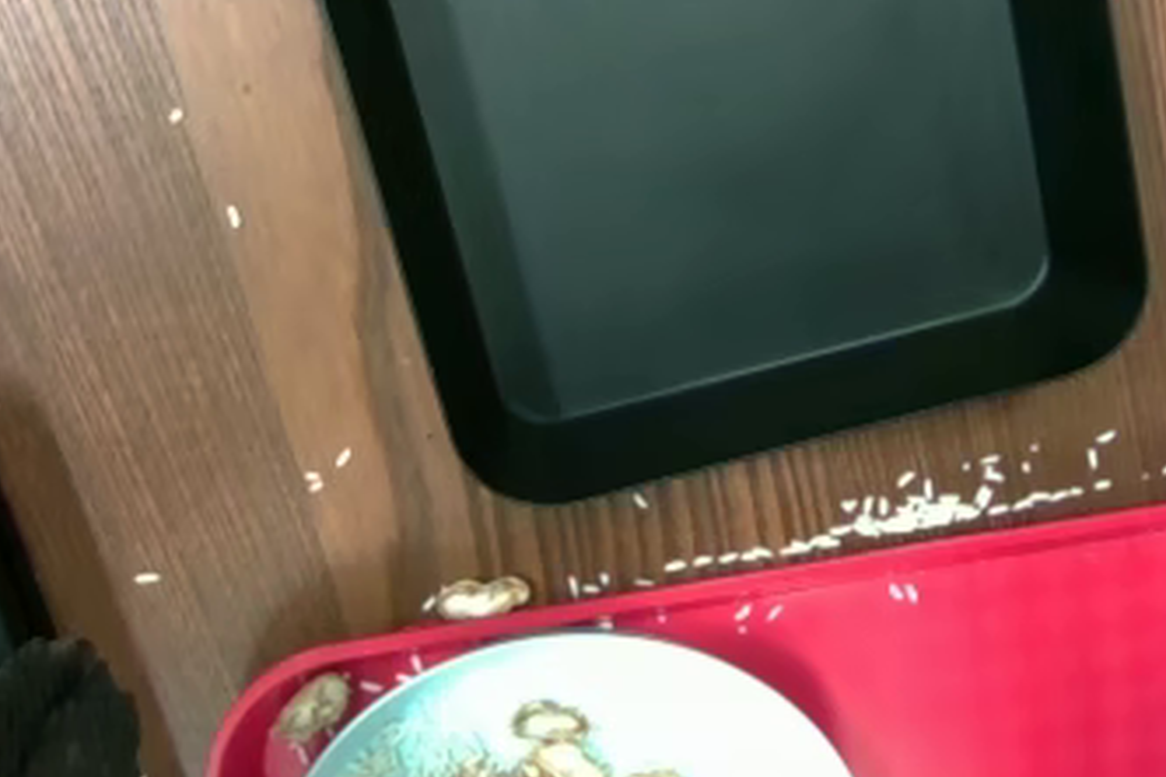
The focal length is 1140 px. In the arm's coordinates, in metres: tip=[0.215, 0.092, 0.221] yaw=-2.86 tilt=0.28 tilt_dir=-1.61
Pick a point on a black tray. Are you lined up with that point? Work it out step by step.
Black tray: pixel (709, 19)
Where the gripper would land: (600, 260)
Error right in the image ≈ 0.030 m
Error up in the image ≈ 0.067 m
Image right, in the arm's axes = (cos(yaw), sin(yaw)) = (cos(-2.86), sin(-2.86)) = (-0.961, -0.278)
Image up, in the arm's axes = (-sin(yaw), cos(yaw)) = (0.278, -0.961)
Move = error right · image right + error up · image up = 0.030 · (-0.961, -0.278) + 0.067 · (0.278, -0.961) = (-0.010, -0.073) m
New position = tip + move = (0.215, 0.092) + (-0.010, -0.073) = (0.205, 0.019) m
Length of the move = √((-0.010)² + (-0.073)²) = 0.074 m
Lined up (within 0.02 m)? 0.074 ≥ 0.02, so no
